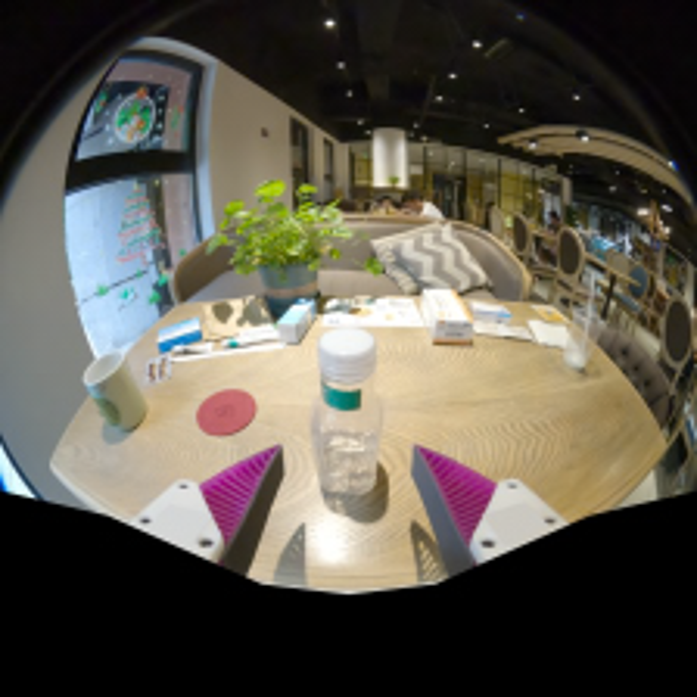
**Question:** the small bottle how wide
A. 2.4 centimeters
B. 10.6 centimeters
C. 22.3 centimeters
D. 5.1 centimeters
**Answer:** D

**Question:** Camera-to-small bottle range?
A. 29.1 centimeters
B. 19.7 centimeters
C. 13.4 centimeters
D. 9.1 centimeters
**Answer:** B

